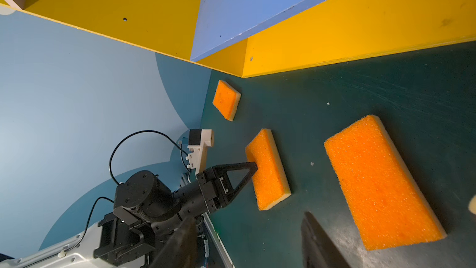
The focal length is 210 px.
**Robot, is the orange sponge at pixel (394, 217) under 10 inches from your finger tips?
A) Yes
B) No**
A) Yes

